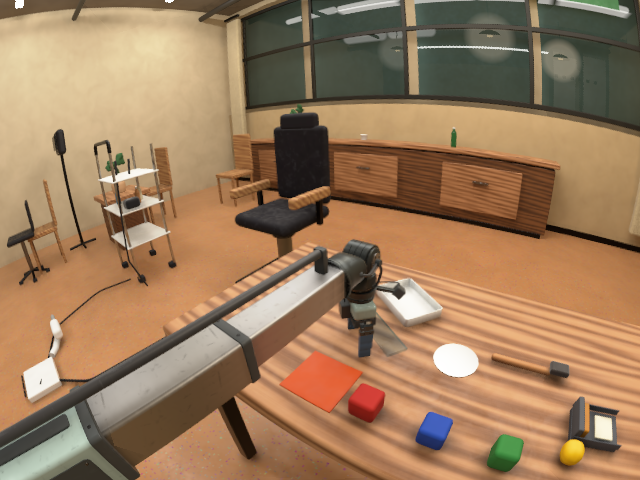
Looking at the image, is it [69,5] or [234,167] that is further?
[234,167]

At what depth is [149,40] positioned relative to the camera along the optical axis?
13.225 feet

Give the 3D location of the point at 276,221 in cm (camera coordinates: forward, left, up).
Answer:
(200.8, 28.9, 12.3)

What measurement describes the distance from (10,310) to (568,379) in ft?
13.34

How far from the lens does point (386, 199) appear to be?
13.476ft

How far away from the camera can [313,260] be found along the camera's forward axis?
0.48 m

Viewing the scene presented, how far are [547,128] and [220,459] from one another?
171.27 inches

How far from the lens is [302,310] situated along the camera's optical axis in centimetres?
44.6

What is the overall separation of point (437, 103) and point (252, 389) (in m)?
4.20

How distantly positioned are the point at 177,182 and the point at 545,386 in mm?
6046

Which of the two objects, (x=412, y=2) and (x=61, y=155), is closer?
(x=61, y=155)

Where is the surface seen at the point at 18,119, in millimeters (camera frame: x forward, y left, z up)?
(2642, 4452, 1779)

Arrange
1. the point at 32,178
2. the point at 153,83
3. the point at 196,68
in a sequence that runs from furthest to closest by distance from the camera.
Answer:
the point at 196,68, the point at 153,83, the point at 32,178

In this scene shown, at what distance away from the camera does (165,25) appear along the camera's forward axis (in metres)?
4.16

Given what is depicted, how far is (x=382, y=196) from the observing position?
4128mm

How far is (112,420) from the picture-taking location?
0.741ft

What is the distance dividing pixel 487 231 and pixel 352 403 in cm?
340.9

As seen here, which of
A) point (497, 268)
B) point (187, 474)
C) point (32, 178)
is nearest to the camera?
point (187, 474)

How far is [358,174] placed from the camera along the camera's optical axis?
4189 mm

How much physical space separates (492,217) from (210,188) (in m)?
5.15

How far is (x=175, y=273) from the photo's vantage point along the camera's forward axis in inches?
104.91

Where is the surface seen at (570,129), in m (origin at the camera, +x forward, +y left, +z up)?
(2.627, -3.028, 1.336)

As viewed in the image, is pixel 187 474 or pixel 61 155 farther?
pixel 61 155
